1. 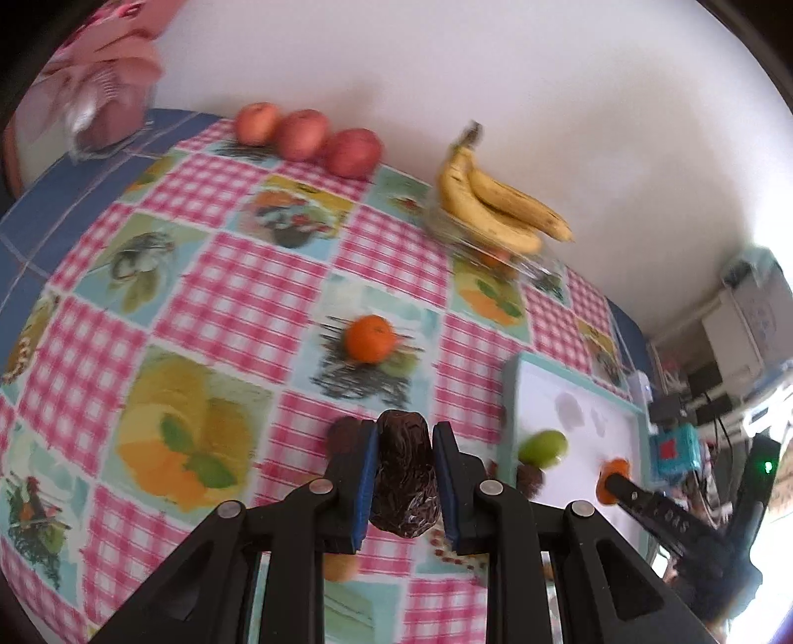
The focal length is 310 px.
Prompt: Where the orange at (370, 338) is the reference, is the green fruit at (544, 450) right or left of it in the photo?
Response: right

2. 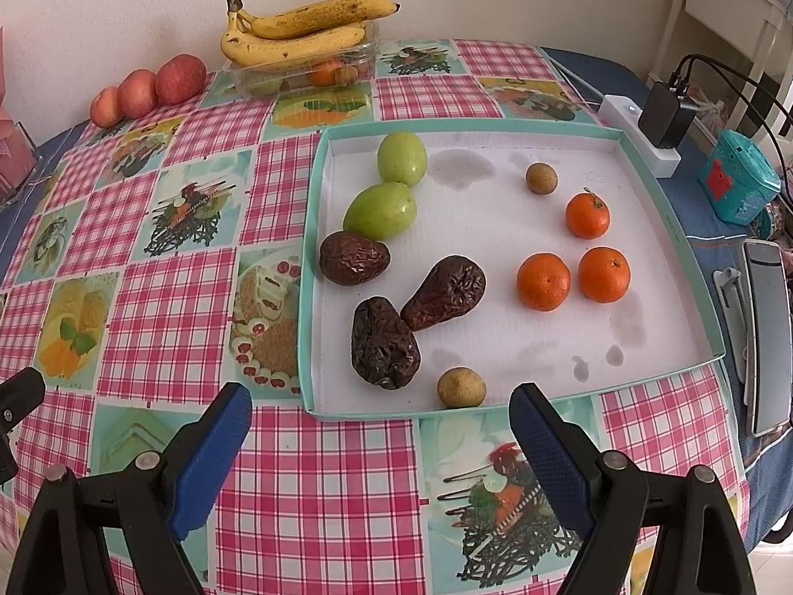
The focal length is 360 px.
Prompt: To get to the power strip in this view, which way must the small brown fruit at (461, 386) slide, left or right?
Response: right

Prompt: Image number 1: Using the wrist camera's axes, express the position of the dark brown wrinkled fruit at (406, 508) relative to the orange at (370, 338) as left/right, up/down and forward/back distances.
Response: right by 0.025 m, then down by 0.065 m, then back by 0.131 m

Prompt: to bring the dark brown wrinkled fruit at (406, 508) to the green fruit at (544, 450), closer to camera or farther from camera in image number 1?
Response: farther

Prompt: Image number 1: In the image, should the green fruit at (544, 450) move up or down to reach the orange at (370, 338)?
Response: up

